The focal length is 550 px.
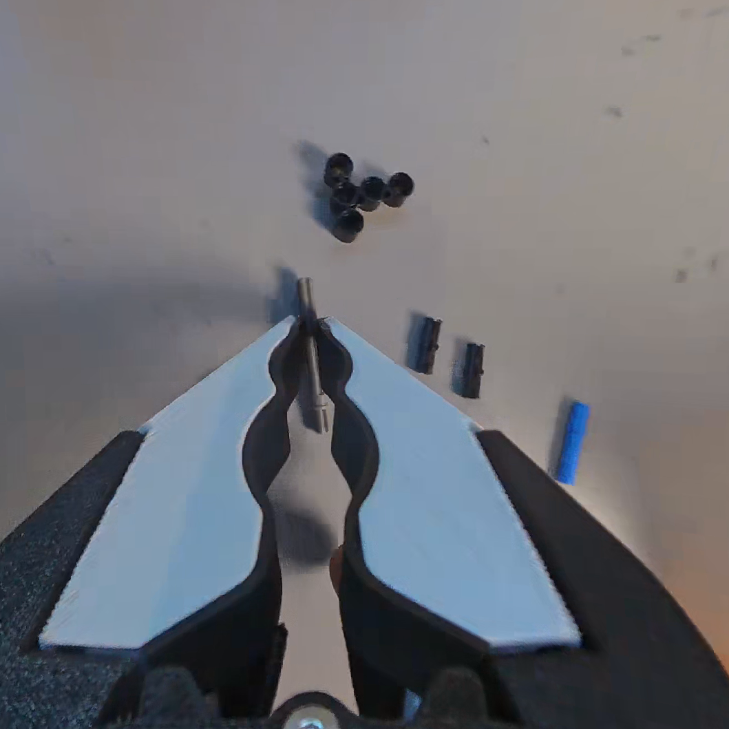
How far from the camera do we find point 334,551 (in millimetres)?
155

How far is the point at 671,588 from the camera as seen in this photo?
0.570 feet

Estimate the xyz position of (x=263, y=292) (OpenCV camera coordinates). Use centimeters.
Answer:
(-3.0, -2.0, 15.7)

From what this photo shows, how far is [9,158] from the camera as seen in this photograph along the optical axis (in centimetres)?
14.5

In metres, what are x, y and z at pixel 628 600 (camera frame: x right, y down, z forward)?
(0.032, 0.029, 0.071)

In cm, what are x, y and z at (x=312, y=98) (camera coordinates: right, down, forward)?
(-1.7, -7.8, 16.3)

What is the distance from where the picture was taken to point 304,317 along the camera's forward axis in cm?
15.5

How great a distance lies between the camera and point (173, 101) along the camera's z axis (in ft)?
0.509

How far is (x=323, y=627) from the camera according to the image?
153 millimetres

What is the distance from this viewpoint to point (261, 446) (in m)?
0.095

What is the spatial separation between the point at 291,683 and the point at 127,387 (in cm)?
9.4

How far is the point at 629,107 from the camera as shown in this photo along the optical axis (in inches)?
7.16

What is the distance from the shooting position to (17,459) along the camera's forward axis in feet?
0.461
